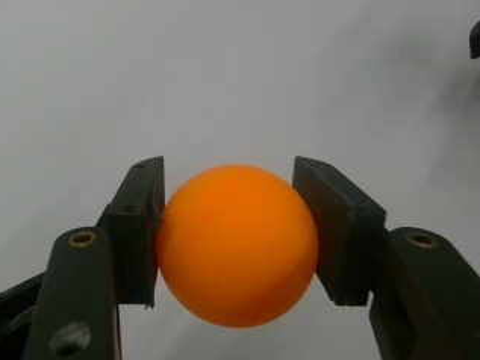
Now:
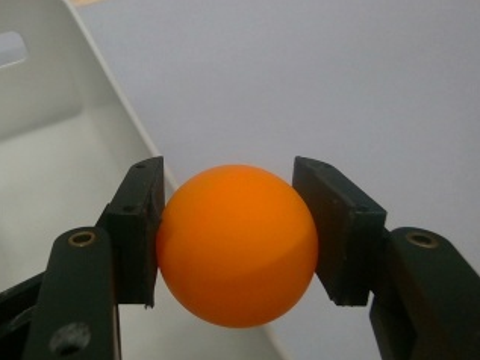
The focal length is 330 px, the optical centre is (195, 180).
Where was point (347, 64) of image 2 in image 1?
[95, 59]
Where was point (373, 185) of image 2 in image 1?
hidden
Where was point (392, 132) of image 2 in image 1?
[163, 133]
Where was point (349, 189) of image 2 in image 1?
on the gripper
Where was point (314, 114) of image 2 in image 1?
[46, 143]
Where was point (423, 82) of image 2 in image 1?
[199, 54]
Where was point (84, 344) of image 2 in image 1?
on the gripper
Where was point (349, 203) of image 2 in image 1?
on the gripper
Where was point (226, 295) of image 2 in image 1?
moved
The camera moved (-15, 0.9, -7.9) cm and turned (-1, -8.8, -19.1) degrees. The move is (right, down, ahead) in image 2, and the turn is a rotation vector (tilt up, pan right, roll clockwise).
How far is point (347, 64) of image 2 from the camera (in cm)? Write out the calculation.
In image 1: (95, 59)
Lens distortion: small
Without the rotation = (95, 59) rotated by (1, 8.8, 19.1) degrees = (191, 38)
Disparity in x = 191 - 347 = -156 px
Pixels from centre = 191 - 195 = -4 px
Depth = (focal length * move right - pixels from centre * move ahead) / disparity = (330 * (-15) - (-4) * (-7.9)) / (-156) = (-4950 - 31.6) / (-156) = -4981.6 / (-156) = 31.9 cm
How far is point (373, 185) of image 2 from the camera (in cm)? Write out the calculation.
In image 1: hidden, so can't triangulate
Depth ~ 26.0 cm
